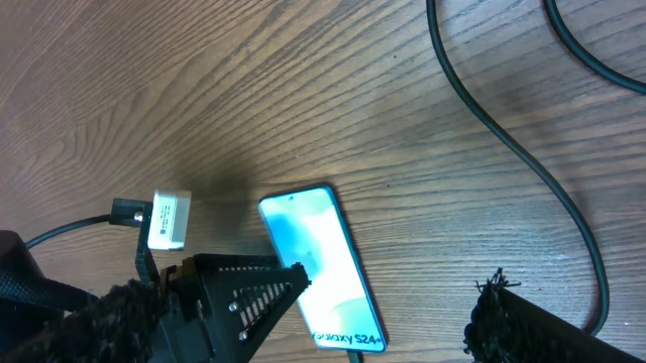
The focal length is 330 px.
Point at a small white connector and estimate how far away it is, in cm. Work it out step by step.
Position in the image: (172, 202)
Endpoints: (165, 249), (172, 192)
Apparent span = sqrt((172 - 165)^2 + (249 - 192)^2) = 57 px
Actual span: about 3.8 cm
Distance = focal length * actual span / apparent span = 330 * 3.8 / 57 = 22.0 cm
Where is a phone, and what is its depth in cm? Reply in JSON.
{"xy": [301, 215], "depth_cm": 27.1}
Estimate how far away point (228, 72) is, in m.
0.265
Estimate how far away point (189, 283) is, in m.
0.216
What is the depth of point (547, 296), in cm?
21.2
